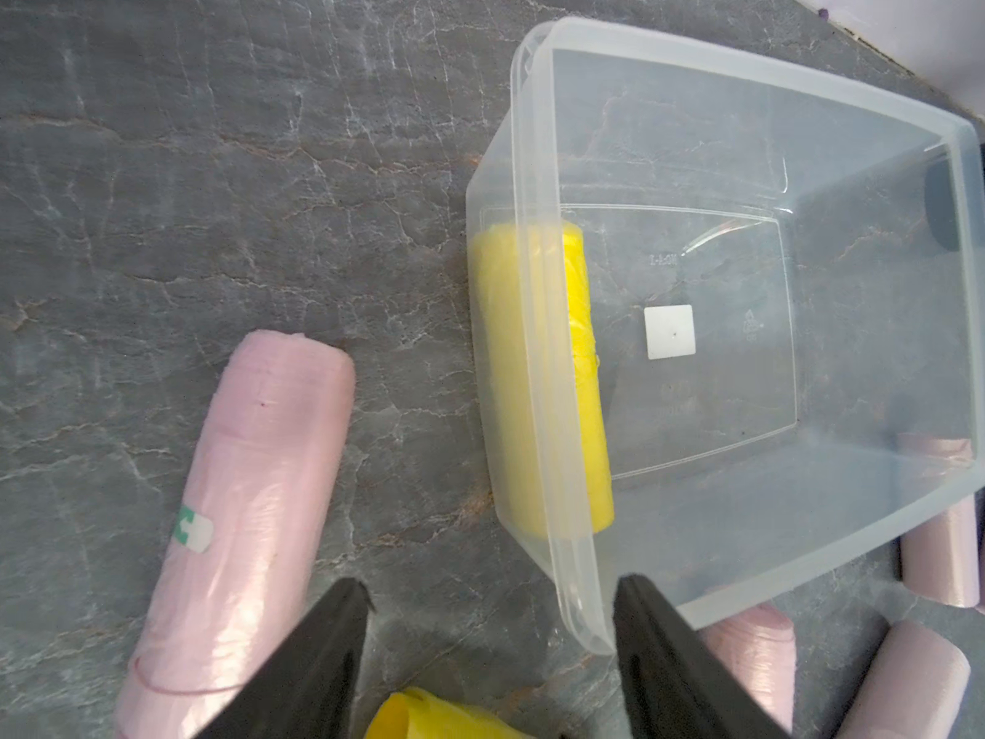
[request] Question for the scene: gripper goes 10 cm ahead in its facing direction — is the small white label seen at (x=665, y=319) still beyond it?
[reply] yes
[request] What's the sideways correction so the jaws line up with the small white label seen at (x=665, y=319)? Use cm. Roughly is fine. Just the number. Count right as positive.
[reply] 12
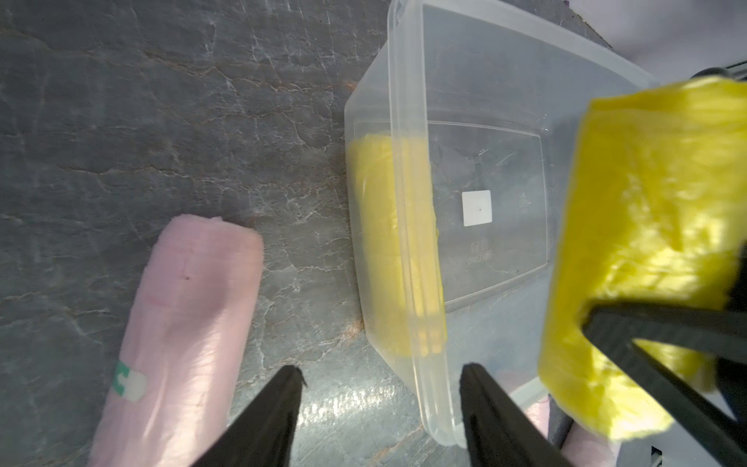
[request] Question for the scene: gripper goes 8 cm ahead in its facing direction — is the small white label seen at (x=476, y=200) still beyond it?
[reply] yes
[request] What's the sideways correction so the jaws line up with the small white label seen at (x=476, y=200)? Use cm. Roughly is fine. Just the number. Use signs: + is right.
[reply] 10
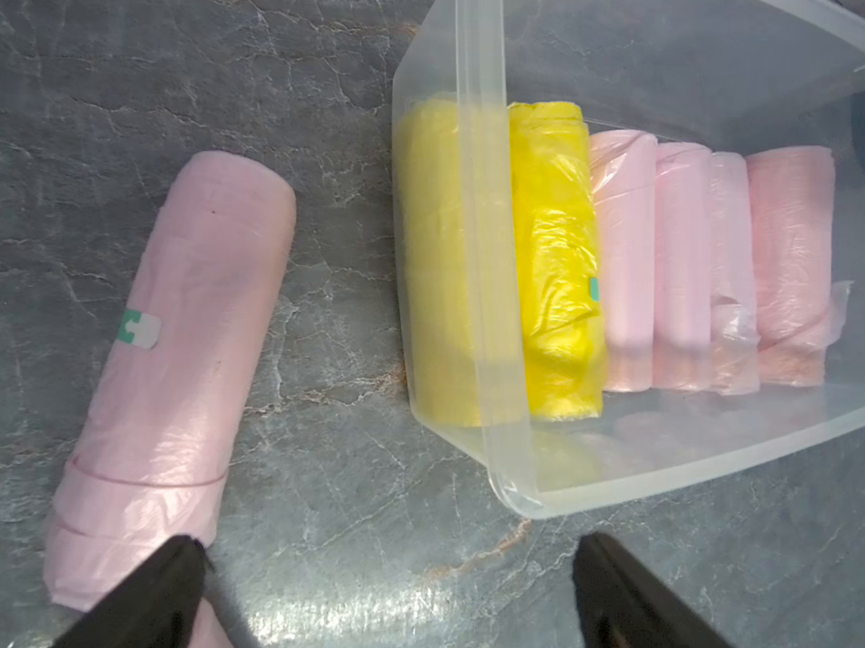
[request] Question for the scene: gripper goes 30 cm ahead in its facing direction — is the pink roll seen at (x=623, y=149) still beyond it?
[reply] no
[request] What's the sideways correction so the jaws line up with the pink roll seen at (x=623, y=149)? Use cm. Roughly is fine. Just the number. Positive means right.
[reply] 12
